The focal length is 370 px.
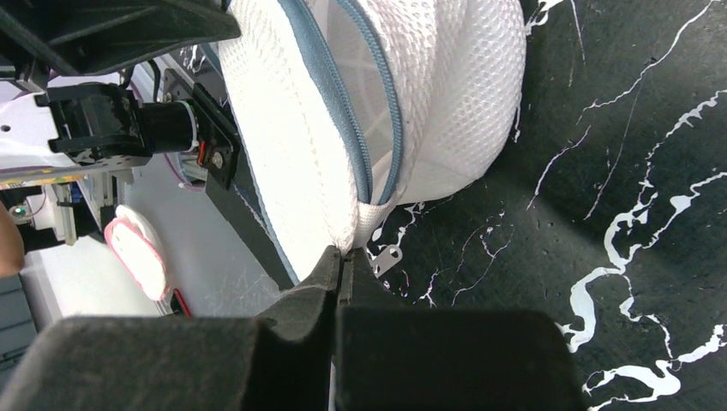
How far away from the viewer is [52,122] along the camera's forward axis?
36.1cm

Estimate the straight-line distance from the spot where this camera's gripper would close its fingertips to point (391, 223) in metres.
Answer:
0.141

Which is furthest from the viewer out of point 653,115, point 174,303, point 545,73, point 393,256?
point 174,303

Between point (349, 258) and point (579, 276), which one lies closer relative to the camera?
point (349, 258)

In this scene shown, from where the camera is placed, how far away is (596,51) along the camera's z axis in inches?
6.84

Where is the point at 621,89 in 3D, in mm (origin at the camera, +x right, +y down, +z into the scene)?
(119, -56, 170)

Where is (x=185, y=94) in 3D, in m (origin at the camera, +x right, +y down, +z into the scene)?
(-0.232, -0.149, 0.480)

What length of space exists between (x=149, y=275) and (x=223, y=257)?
0.284 m

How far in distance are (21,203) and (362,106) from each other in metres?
1.514

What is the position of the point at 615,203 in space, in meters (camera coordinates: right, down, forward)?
(0.124, -0.003, 0.181)

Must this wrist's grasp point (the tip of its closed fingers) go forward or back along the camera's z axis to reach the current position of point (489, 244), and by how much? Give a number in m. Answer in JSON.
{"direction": "forward", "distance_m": 0.084}

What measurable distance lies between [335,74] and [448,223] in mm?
156

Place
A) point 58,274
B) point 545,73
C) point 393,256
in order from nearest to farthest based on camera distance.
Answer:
point 545,73 < point 393,256 < point 58,274

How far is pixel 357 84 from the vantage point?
0.128 m

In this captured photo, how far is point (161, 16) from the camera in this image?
6.54 inches

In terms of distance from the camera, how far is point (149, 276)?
2.302 feet

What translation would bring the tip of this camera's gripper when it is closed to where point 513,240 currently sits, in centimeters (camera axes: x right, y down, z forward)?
(9.7, 0.1, 7.2)

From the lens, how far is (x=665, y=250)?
0.562ft

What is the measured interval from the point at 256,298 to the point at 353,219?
15.06 inches

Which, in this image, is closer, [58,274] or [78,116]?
[78,116]

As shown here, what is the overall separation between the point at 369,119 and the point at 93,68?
147mm

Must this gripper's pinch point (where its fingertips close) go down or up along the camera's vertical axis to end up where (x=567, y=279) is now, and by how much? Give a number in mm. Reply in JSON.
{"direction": "down", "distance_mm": 21}

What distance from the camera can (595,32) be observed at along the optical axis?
172 mm

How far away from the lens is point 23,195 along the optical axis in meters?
1.165

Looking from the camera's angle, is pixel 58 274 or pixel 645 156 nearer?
pixel 645 156

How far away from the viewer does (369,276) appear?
0.347 feet

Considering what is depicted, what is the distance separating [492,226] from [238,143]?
0.313 m
